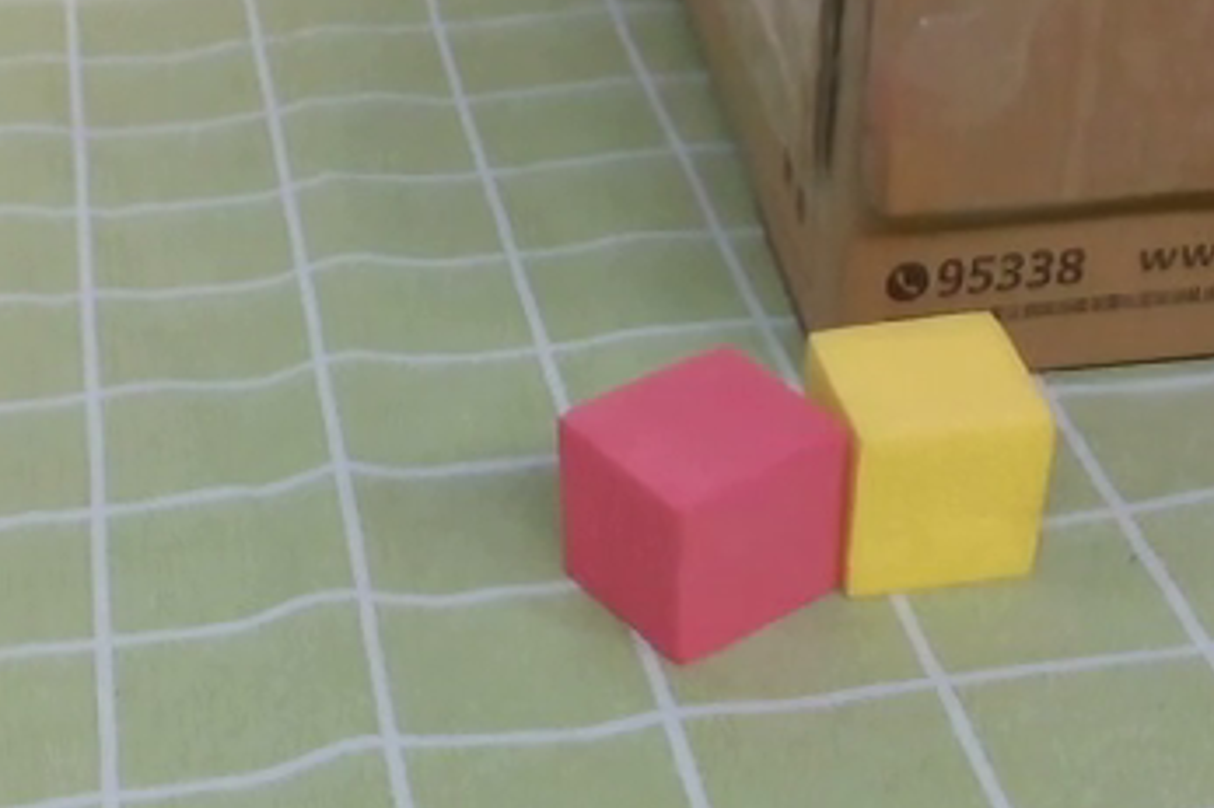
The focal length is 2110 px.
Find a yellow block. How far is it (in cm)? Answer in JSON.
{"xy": [946, 414], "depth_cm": 37.7}
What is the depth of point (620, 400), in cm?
38.2
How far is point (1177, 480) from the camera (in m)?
0.423
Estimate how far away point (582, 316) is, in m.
0.478
